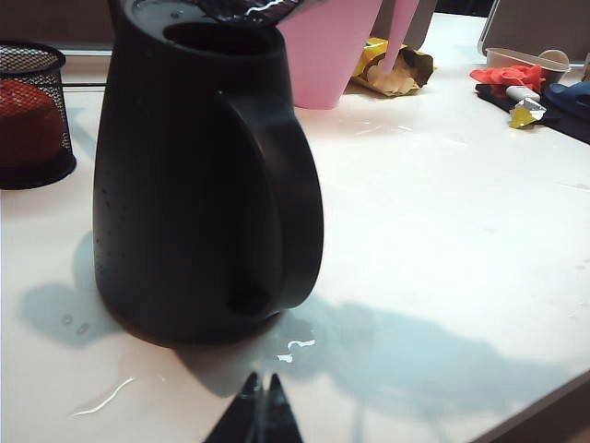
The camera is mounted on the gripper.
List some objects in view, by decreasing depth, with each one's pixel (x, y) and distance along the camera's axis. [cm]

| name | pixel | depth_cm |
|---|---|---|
| crumpled foil wrapper | [412, 69] | 75.6 |
| crumpled foil wrapper | [526, 112] | 68.3 |
| pink plastic pitcher | [324, 41] | 55.1 |
| black mesh cup | [36, 149] | 34.1 |
| red sponge | [31, 125] | 32.9 |
| black pitcher | [207, 217] | 20.2 |

